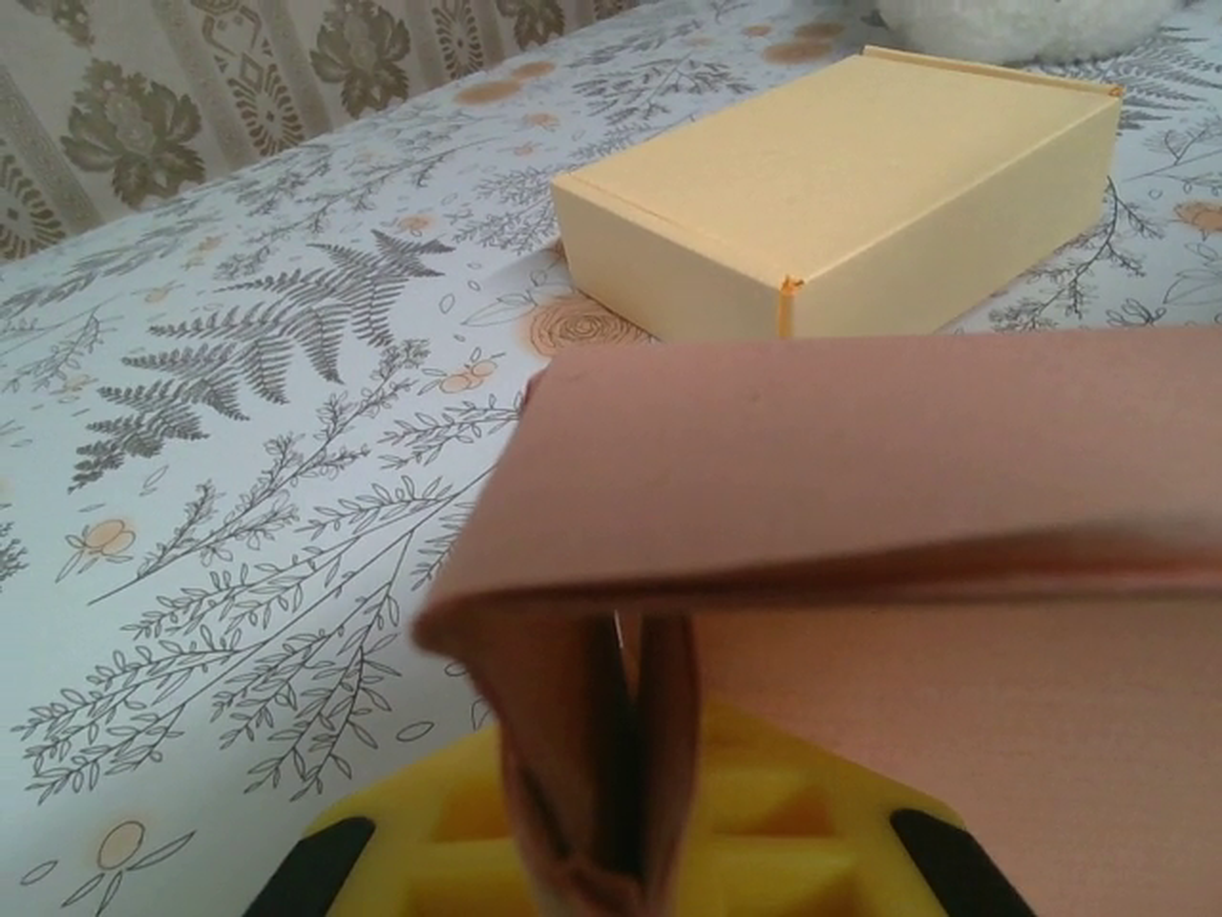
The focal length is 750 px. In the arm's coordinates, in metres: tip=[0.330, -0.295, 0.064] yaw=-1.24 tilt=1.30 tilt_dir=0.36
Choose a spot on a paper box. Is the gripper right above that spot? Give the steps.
Paper box: pixel (871, 195)
Where the gripper would land: (666, 874)
Offset right in the picture ~ 0.069 m
Offset up in the picture ~ 0.153 m
Picture right, in the arm's axes = (cos(yaw), sin(yaw)) = (cos(-1.24), sin(-1.24)) = (0.325, -0.946)
Picture up, in the arm's axes = (-sin(yaw), cos(yaw)) = (0.946, 0.325)
Move = offset right * picture right + offset up * picture up = 0.069 * (0.325, -0.946) + 0.153 * (0.946, 0.325) = (0.167, -0.016) m
Target = tip + move = (0.330, -0.295) + (0.167, -0.016) = (0.497, -0.311) m
Distance to move = sqrt(0.167**2 + (-0.016)**2) = 0.168 m
Lined up (within 0.02 m)? 0.168 >= 0.02, so no
